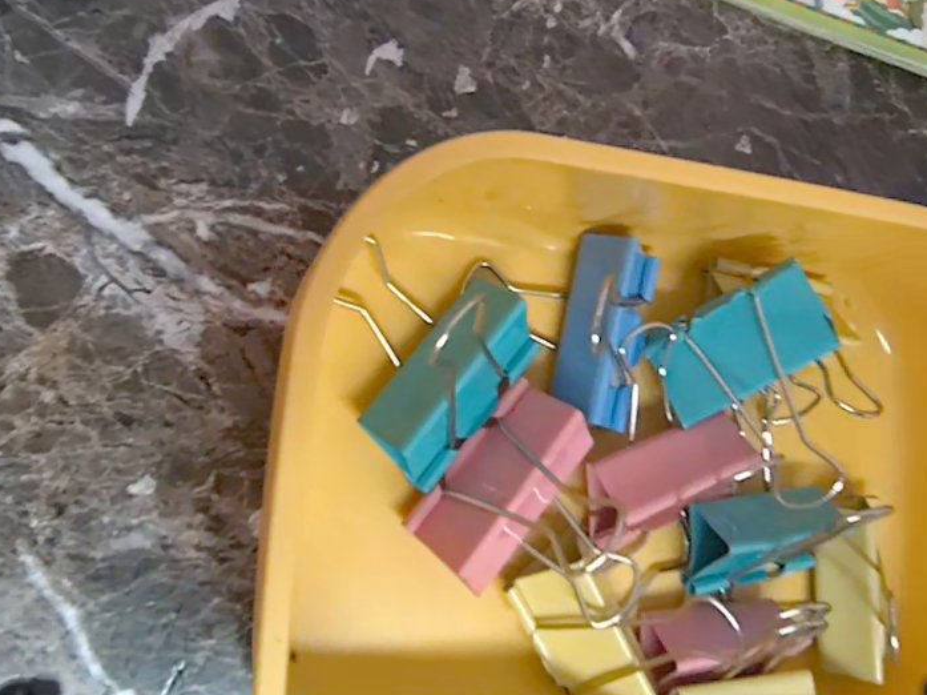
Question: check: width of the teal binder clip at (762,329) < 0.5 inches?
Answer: Nope.

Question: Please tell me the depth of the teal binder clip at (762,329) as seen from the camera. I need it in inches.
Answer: 10.5

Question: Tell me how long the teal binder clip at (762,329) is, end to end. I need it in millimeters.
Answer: 54

